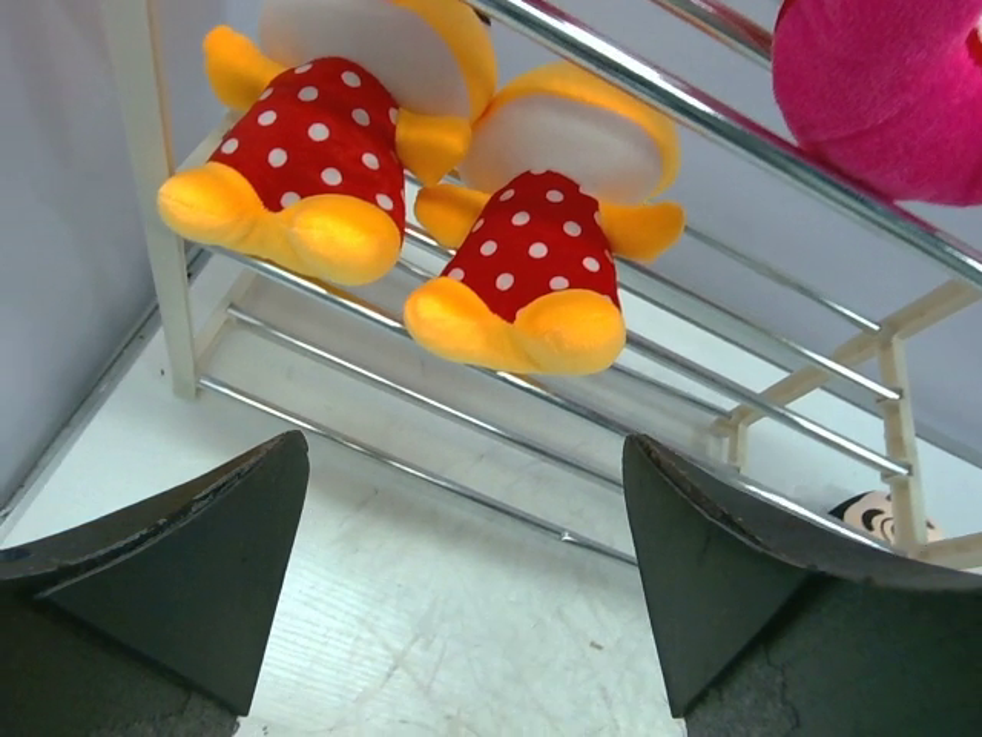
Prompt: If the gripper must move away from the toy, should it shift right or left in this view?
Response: right

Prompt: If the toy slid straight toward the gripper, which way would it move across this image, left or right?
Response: right

